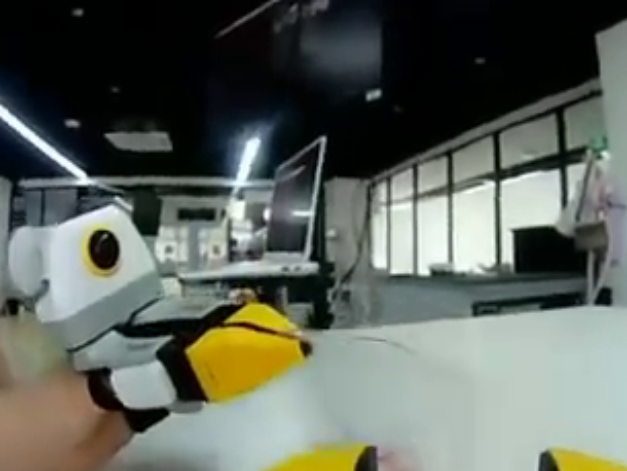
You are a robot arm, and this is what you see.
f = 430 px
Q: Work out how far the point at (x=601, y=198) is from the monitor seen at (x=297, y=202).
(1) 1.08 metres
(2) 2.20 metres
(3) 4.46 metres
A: (2) 2.20 metres
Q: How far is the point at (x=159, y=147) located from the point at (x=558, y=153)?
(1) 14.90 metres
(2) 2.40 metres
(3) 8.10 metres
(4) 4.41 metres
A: (4) 4.41 metres
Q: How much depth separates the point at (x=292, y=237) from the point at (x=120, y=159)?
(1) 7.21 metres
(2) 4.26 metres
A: (2) 4.26 metres
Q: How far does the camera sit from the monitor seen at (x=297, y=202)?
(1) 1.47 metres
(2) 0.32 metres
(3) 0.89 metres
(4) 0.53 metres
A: (3) 0.89 metres
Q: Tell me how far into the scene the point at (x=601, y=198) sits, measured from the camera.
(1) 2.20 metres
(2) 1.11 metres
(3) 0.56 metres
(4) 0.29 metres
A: (1) 2.20 metres
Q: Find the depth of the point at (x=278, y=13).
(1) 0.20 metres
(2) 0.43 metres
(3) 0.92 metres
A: (3) 0.92 metres
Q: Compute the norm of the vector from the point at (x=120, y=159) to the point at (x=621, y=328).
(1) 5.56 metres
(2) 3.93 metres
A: (1) 5.56 metres
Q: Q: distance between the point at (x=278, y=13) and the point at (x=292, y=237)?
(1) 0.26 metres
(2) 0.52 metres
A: (2) 0.52 metres
